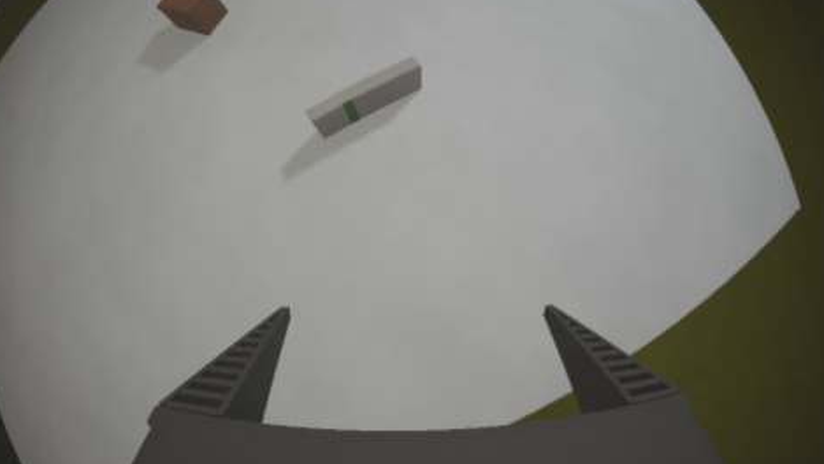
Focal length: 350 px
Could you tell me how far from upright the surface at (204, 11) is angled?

About 0°.

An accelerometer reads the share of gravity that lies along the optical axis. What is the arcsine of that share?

About 83°.

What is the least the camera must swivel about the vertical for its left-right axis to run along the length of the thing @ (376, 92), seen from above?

About 29°.

